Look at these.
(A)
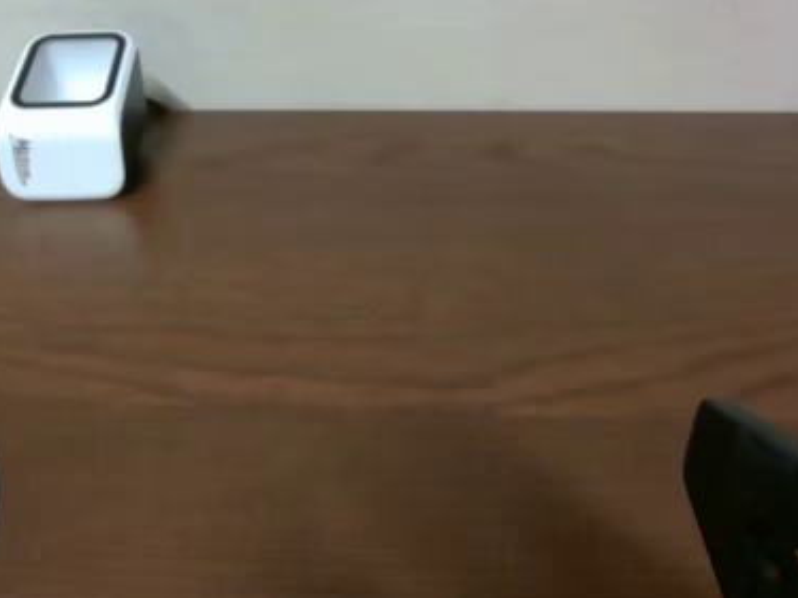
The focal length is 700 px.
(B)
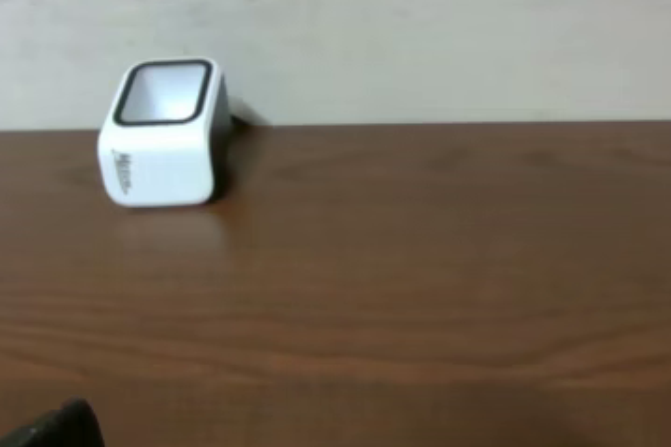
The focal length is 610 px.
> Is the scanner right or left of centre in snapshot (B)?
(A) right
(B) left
(B) left
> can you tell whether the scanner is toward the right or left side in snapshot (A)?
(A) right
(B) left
(B) left
